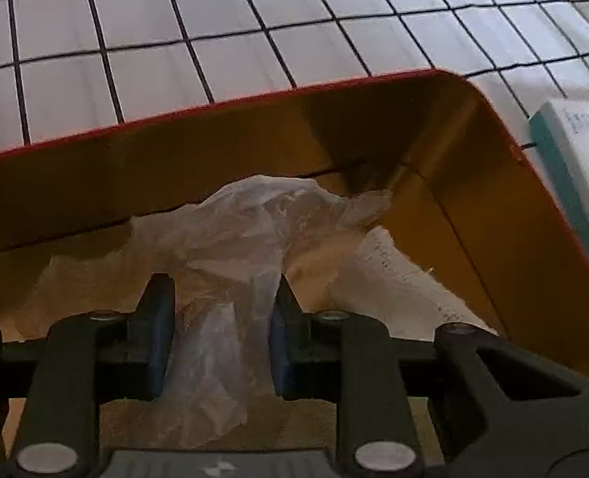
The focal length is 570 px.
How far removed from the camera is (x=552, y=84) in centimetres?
28.8

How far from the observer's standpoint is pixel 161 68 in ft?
0.758

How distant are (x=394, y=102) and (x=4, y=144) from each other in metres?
0.144

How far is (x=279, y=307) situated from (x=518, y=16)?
0.891ft

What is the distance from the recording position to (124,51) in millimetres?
231

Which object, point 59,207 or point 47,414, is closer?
point 47,414

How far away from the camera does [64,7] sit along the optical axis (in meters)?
0.234

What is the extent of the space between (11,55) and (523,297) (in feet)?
0.727

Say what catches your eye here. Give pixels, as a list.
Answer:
- crumpled clear plastic bag (262, 222)

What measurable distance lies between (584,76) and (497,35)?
0.060m

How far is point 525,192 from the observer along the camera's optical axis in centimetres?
17.0

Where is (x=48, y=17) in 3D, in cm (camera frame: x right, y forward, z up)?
(-11.0, 23.0, 9.9)

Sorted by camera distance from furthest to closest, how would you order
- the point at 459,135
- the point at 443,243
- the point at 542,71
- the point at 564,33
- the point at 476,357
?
the point at 564,33 > the point at 542,71 > the point at 443,243 > the point at 459,135 > the point at 476,357

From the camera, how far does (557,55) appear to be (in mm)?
301

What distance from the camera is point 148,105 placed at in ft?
0.726

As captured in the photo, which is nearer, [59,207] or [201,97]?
[59,207]

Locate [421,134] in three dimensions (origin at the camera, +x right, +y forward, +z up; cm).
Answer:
(4.5, 19.8, 3.6)

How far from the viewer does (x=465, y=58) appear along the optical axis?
0.279 meters
